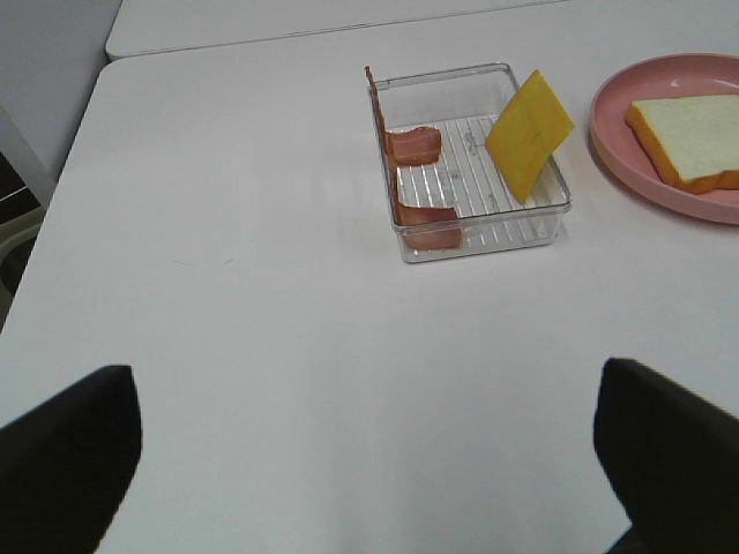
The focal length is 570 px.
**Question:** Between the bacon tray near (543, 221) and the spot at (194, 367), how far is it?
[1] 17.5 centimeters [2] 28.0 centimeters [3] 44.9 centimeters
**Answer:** [2] 28.0 centimeters

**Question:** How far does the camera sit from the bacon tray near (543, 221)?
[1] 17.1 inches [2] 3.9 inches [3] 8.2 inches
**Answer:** [1] 17.1 inches

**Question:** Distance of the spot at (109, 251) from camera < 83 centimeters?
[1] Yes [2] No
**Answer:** [1] Yes

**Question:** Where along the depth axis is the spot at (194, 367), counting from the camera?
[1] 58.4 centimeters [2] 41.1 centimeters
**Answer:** [2] 41.1 centimeters

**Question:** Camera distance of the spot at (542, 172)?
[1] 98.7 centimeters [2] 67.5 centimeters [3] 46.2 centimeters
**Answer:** [3] 46.2 centimeters

